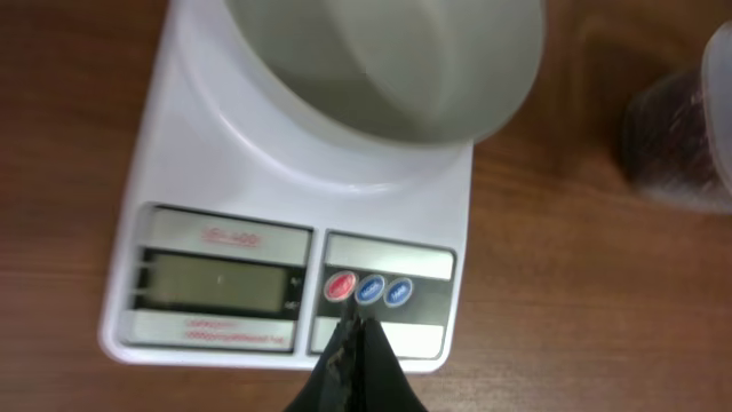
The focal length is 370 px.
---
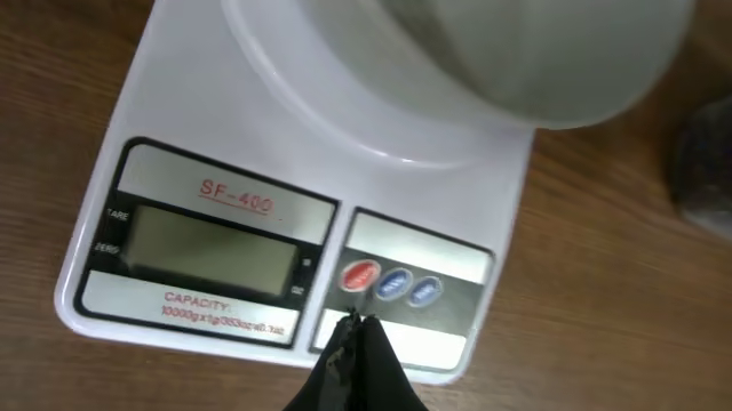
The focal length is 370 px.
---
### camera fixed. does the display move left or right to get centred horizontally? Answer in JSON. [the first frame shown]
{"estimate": "right"}

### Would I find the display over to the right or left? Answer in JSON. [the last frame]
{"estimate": "left"}

